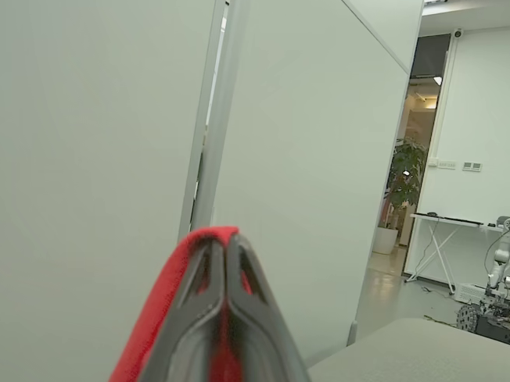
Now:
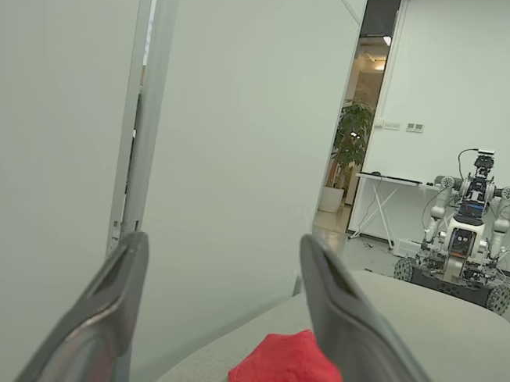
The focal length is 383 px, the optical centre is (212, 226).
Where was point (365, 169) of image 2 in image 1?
[420, 210]
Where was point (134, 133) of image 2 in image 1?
[196, 190]
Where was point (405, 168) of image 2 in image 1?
[464, 208]
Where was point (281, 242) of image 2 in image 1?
[335, 288]
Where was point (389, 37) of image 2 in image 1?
[439, 77]
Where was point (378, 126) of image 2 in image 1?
[432, 165]
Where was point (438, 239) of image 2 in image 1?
[503, 285]
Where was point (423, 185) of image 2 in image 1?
[485, 226]
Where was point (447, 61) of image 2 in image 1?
[503, 99]
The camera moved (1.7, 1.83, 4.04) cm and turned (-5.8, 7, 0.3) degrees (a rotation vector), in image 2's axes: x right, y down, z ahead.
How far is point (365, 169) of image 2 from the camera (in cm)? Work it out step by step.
Same point in image 1: (420, 210)
Lens distortion: small
Without the rotation = (420, 210) rotated by (5.8, -7, -0.3) degrees = (364, 172)
Disparity in y = 172 - 169 = 3 px, too small to triangulate
Depth by eye ~ 393.9 cm
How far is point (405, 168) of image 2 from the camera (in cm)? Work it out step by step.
Same point in image 1: (464, 208)
Lens distortion: small
Without the rotation = (464, 208) rotated by (5.8, -7, -0.3) degrees = (403, 170)
Disparity in x = 403 - 405 = -2 px, too small to triangulate
Depth by eye ~ 366.4 cm
